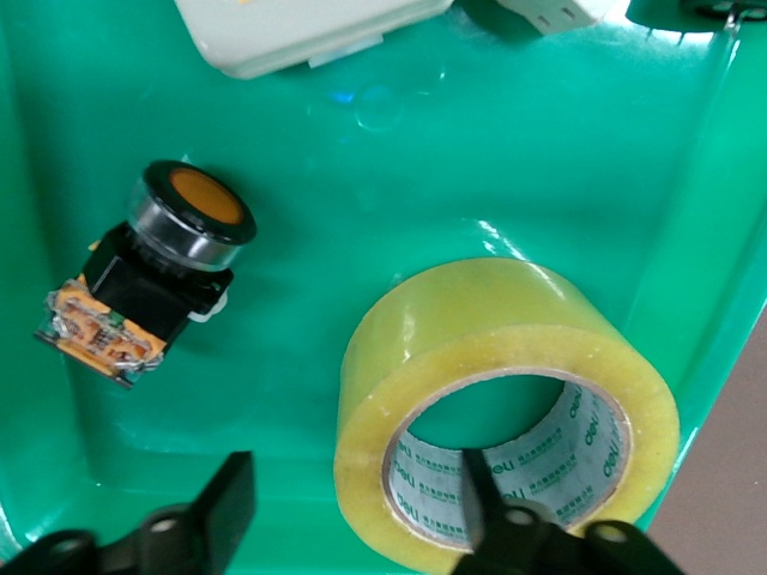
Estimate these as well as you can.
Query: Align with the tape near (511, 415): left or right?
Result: I'm going with right.
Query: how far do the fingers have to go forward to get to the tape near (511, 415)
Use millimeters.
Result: About 37 millimeters along the axis.
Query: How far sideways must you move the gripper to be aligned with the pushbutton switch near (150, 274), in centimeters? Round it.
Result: Probably 6 centimeters left.
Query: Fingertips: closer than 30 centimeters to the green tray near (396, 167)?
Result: yes
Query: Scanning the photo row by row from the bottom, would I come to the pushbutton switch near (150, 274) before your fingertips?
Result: No.
